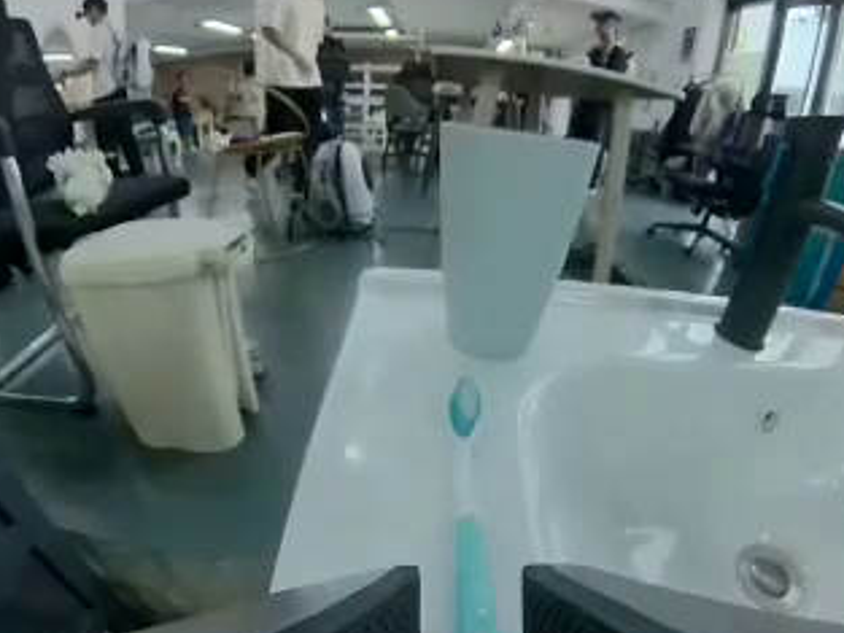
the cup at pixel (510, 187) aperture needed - 6.3 centimetres
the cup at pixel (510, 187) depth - 17.3 centimetres
